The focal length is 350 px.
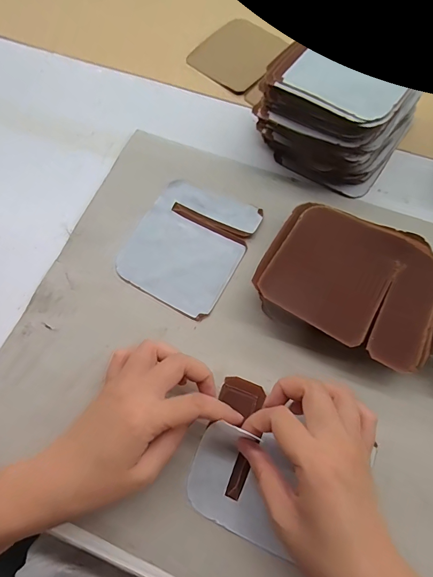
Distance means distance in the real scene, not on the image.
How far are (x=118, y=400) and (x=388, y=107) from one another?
315mm

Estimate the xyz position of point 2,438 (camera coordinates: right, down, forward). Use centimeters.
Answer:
(-17.6, 12.3, 28.8)

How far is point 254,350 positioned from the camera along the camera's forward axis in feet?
1.05

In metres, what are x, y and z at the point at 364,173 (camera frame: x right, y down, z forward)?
(0.150, -0.117, 0.357)

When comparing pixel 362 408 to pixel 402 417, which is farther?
pixel 402 417

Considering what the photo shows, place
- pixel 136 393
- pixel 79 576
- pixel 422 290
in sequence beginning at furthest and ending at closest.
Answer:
1. pixel 79 576
2. pixel 422 290
3. pixel 136 393

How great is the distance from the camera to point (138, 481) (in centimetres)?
23.7

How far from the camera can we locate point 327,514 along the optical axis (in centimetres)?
20.6

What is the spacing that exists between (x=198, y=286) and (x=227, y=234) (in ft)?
0.21

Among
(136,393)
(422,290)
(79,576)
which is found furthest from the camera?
(79,576)

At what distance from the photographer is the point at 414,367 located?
277mm

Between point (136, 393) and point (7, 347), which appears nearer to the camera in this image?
point (136, 393)

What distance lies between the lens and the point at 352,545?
0.20m

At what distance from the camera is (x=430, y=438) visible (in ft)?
0.95

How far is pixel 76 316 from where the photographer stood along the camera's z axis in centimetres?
33.1

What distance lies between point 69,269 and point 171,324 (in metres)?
0.12

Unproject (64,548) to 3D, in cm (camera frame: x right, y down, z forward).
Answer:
(-17.2, 29.5, 39.7)

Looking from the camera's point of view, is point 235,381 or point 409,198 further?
point 409,198

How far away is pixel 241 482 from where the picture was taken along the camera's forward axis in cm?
27.8

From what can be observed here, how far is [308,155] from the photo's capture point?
346 mm

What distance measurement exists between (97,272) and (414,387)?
304 mm

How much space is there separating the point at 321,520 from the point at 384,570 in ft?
0.15

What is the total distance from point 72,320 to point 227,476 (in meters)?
0.19
